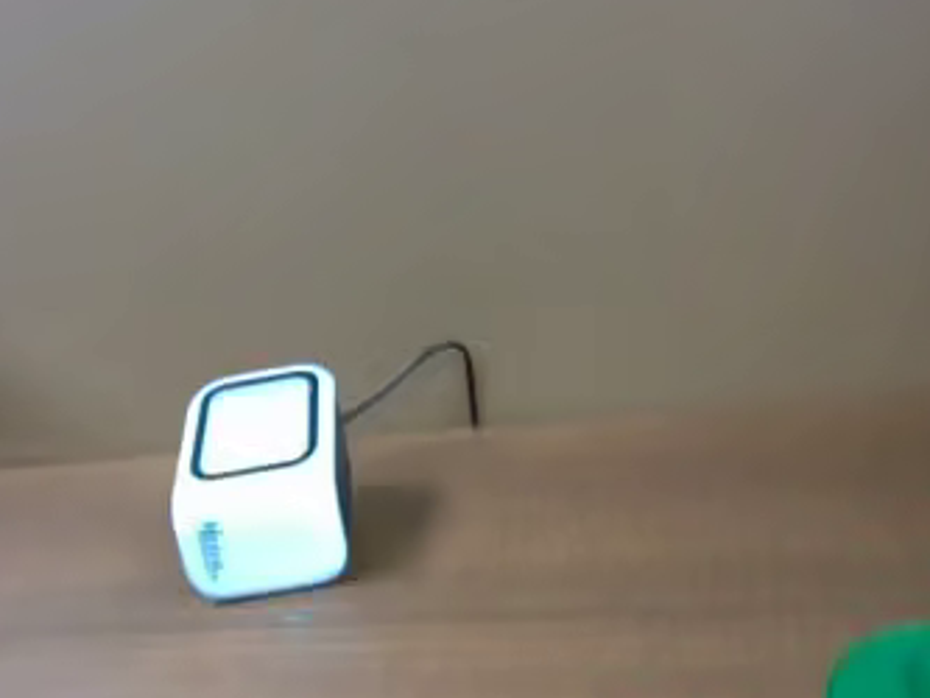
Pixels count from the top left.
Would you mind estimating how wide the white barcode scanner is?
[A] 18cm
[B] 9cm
B
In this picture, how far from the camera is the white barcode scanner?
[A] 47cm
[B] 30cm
A
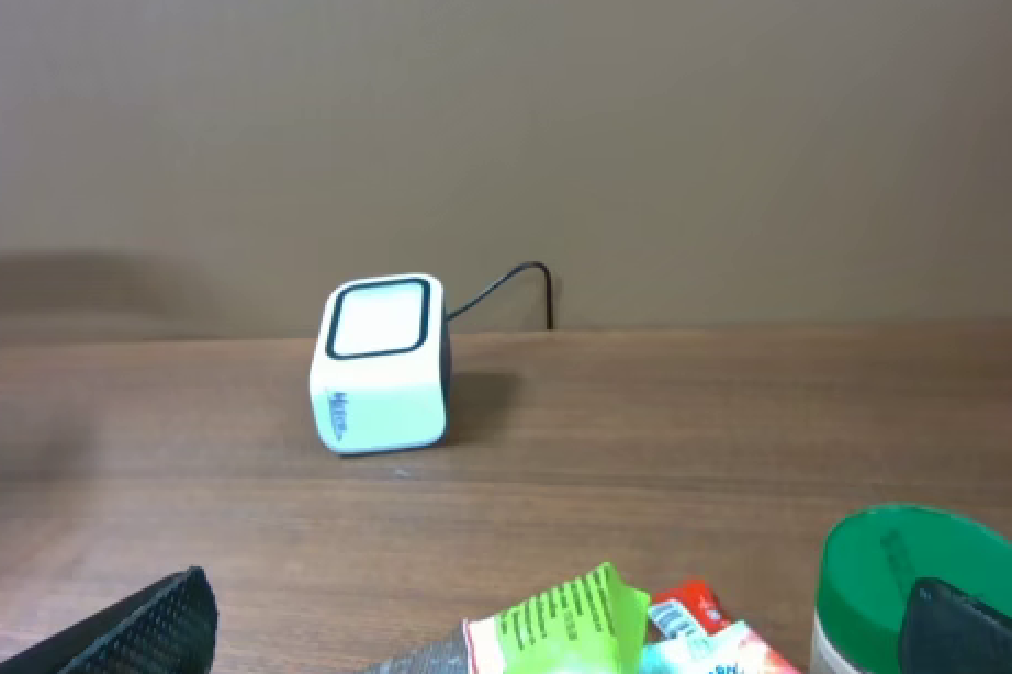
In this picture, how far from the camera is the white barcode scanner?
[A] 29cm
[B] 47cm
B
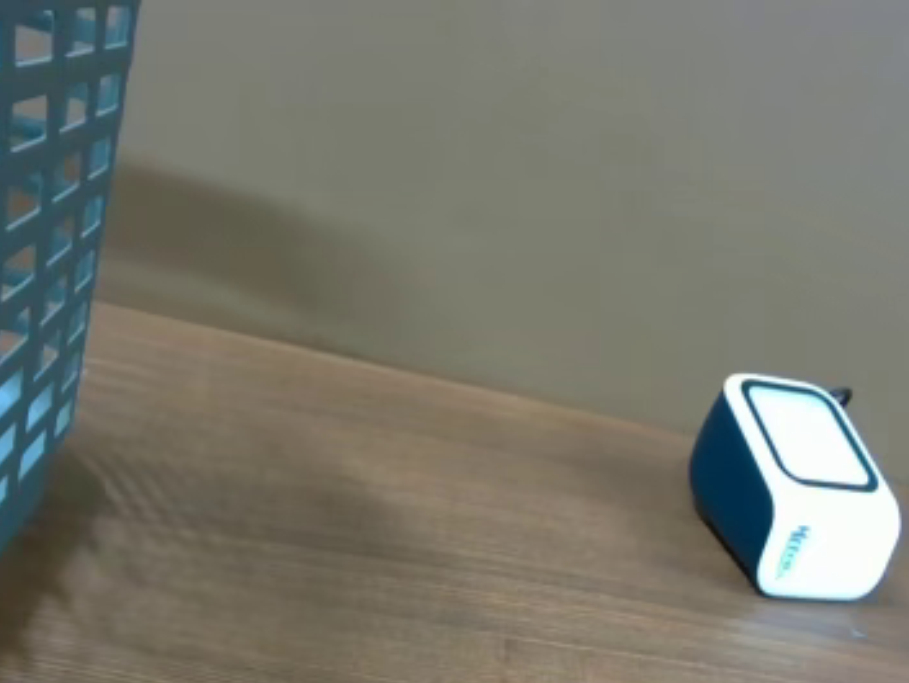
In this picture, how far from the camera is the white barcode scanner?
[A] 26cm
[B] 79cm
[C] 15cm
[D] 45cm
D
